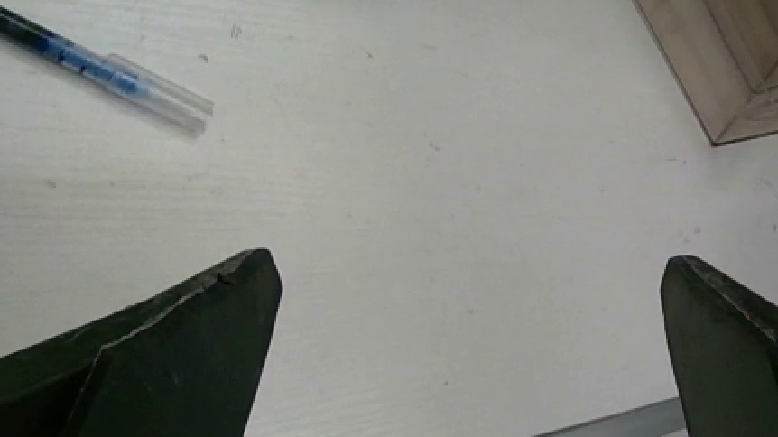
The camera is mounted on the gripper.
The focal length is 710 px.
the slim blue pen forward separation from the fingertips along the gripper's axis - 12.4 centimetres
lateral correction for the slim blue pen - left
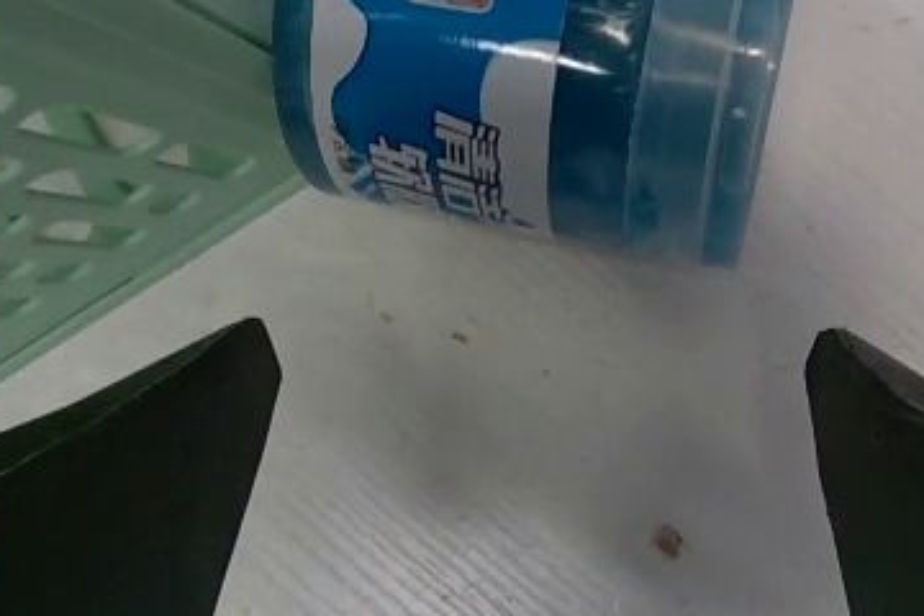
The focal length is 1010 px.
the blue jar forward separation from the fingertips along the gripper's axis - 2.5 centimetres
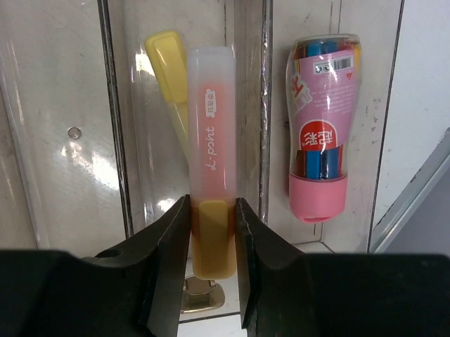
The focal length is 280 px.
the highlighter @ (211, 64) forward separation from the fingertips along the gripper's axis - 3.4 centimetres
